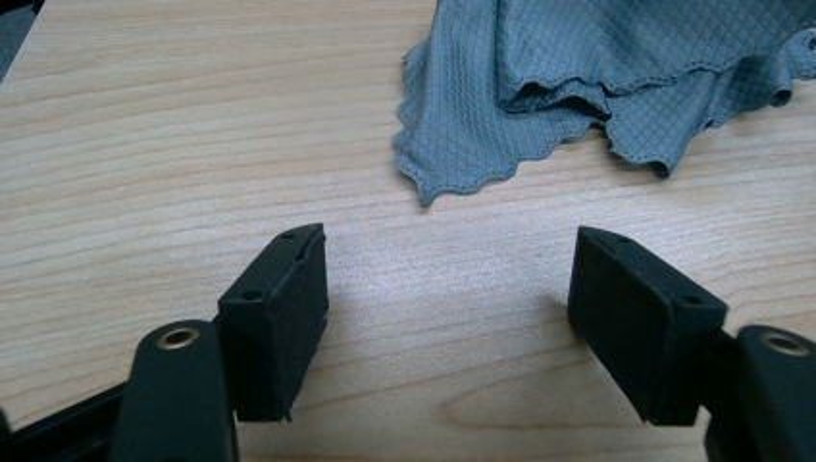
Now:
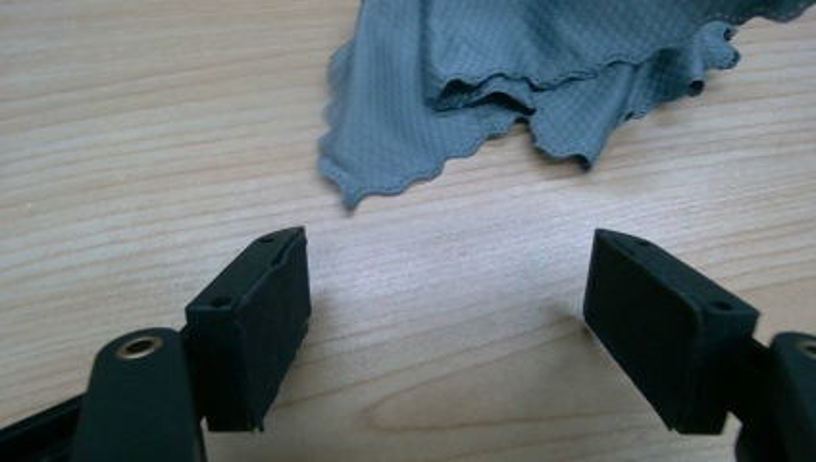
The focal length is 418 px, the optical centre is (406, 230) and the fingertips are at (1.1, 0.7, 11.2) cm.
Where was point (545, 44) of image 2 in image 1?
[622, 50]
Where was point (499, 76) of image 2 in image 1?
[575, 80]
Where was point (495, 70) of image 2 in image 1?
[571, 74]
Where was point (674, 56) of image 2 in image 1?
[757, 65]
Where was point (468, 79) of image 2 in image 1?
[544, 83]
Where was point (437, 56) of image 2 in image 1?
[512, 59]
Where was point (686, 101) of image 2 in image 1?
[768, 111]
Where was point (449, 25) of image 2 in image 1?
[524, 29]
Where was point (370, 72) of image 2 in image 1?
[446, 72]
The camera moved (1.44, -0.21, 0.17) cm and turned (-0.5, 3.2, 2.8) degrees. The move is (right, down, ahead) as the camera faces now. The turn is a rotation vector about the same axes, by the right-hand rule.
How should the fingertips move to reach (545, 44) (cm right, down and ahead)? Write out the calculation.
In image 1: (622, 50)
Lens distortion: small
Corrected for the turn = (622, 50) rotated by (0.5, -3.2, -2.8) degrees = (585, 41)
Shift in x = 585 - 545 = 40 px
Pixels from centre = 585 - 406 = 179 px
Depth = (focal length * move right - pixels from centre * move ahead) / shift = (418 * 1.44 - 179 * 0.17) / 40 = (601.92 - 30.43) / 40 = 571.49 / 40 = 14.3 cm
Right of the camera = (x - centre x) * depth / focal length = (545 - 406) * 14.3 / 418 = 4.8 cm
Down from the camera = (y - centre y) * depth / focal length = (44 - 230) * 14.3 / 418 = -6.4 cm
From the fingertips = (right, down, depth) - fingertips = (4.8, -6.4, 14.3) - (1.1, 0.7, 11.2) = (3.7, -7.1, 3.1) cm
If I closed now, would that point be between the fingertips? no
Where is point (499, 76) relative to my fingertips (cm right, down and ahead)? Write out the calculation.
In image 1: (575, 80)
Lens distortion: small
Corrected for the turn = (575, 80) rotated by (0.5, -3.2, -2.8) degrees = (541, 72)
Shift in x = 541 - 499 = 42 px
Pixels from centre = 541 - 406 = 135 px
Depth = (focal length * move right - pixels from centre * move ahead) / shift = (418 * 1.44 - 135 * 0.17) / 42 = (601.92 - 22.95) / 42 = 578.97 / 42 = 13.8 cm
Right of the camera = (x - centre x) * depth / focal length = (499 - 406) * 13.8 / 418 = 3.1 cm
Down from the camera = (y - centre y) * depth / focal length = (76 - 230) * 13.8 / 418 = -5.1 cm
From the fingertips = (right, down, depth) - fingertips = (3.1, -5.1, 13.8) - (1.1, 0.7, 11.2) = (2.0, -5.8, 2.6) cm
If I closed now, would that point be between the fingertips? no
